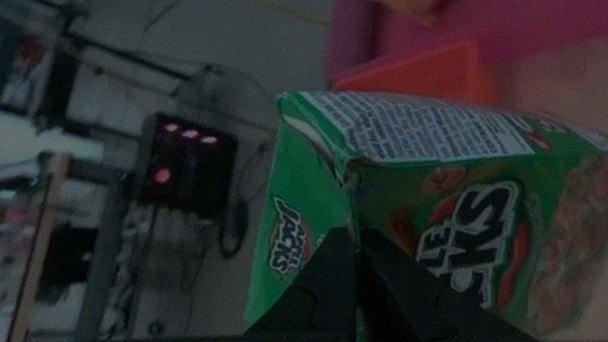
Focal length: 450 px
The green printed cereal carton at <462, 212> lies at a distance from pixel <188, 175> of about 241.2 centimetres.
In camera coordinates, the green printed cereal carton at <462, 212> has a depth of 10.7 centimetres.
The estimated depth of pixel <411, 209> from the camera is 10.0 centimetres.
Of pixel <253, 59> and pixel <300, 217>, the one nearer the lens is pixel <300, 217>.
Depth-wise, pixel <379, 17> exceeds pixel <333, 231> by 37.5 centimetres.
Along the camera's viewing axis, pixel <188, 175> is 242.7 centimetres out.
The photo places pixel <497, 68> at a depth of 35.7 centimetres.
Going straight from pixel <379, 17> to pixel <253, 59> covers 228.5 centimetres.
